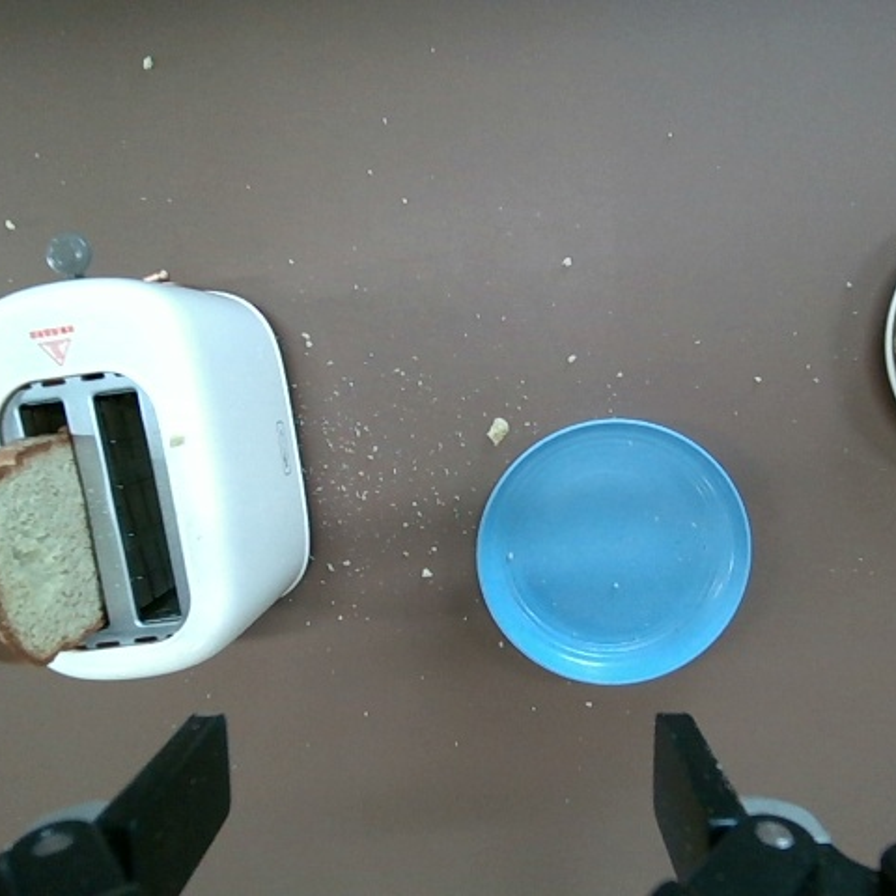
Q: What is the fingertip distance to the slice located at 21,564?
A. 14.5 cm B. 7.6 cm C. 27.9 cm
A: C
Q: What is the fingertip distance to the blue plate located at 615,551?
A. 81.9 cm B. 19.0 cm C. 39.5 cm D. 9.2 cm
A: C
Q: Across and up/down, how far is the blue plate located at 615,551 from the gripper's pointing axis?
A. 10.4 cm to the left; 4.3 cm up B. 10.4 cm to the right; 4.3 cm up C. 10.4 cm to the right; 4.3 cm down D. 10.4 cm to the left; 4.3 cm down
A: C
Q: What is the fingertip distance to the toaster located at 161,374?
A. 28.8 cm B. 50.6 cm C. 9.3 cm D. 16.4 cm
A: A
